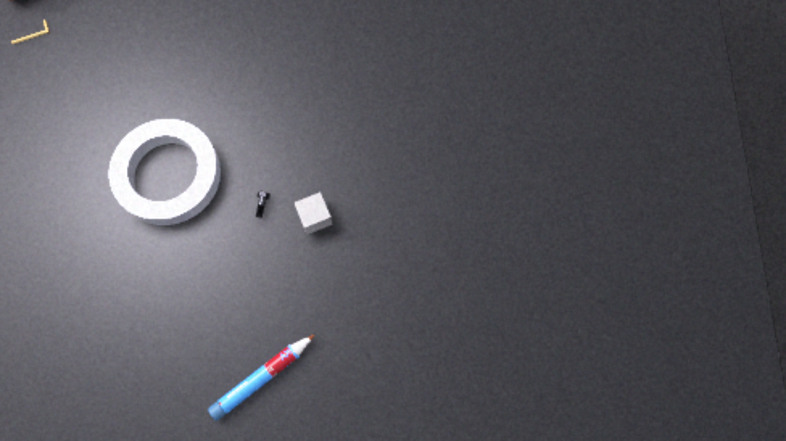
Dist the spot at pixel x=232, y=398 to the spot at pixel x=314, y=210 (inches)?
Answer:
8.0
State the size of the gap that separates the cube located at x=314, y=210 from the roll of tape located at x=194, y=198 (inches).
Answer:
3.6
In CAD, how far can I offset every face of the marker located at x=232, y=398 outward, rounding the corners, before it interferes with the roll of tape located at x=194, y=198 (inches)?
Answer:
6.9
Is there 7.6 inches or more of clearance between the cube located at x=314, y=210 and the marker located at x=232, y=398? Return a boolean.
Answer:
False
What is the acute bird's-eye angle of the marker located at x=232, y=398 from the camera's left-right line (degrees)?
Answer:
39
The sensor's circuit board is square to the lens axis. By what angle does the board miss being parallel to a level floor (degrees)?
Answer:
16
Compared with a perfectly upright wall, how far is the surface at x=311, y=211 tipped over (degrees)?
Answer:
90
